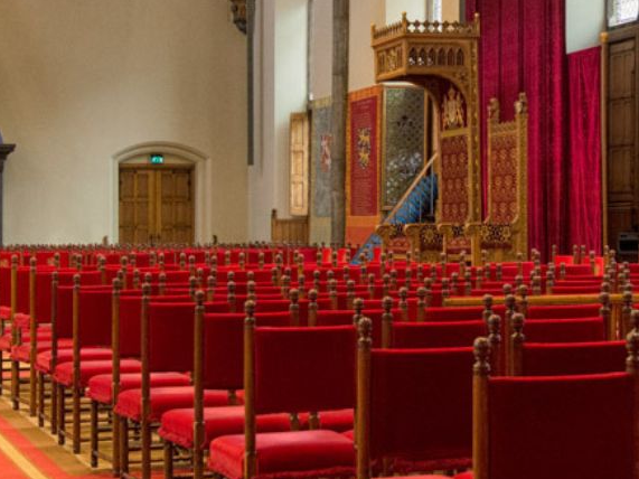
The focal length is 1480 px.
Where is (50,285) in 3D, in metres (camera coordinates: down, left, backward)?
(0.24, 1.40, -7.96)

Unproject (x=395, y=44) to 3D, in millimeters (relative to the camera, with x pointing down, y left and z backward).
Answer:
(-2412, -938, -18211)

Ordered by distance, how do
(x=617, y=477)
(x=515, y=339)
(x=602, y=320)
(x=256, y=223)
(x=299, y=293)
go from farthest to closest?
1. (x=256, y=223)
2. (x=299, y=293)
3. (x=602, y=320)
4. (x=515, y=339)
5. (x=617, y=477)

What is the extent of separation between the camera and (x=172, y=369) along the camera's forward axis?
18.2 ft

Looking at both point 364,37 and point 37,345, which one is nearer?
point 37,345

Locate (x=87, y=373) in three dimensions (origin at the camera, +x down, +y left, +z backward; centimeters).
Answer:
(61, 104, -685)

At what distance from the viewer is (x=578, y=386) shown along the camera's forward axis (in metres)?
3.10

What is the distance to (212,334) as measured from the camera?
4.89m

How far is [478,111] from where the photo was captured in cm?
1841

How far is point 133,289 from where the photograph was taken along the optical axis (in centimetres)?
695

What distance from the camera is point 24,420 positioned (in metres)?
8.15

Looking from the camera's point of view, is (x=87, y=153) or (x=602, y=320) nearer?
(x=602, y=320)

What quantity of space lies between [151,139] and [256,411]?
22.3 meters

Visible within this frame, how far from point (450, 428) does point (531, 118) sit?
46.5 ft

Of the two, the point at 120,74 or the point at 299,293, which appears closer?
the point at 299,293

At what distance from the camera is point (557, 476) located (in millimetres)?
3087

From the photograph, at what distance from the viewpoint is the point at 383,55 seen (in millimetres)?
18666

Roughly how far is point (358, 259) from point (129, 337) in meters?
12.4

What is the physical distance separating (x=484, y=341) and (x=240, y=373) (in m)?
1.96

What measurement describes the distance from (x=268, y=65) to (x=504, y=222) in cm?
993

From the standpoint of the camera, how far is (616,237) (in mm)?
16749

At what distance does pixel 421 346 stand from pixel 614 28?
43.8ft

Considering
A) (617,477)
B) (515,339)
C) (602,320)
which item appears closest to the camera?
(617,477)
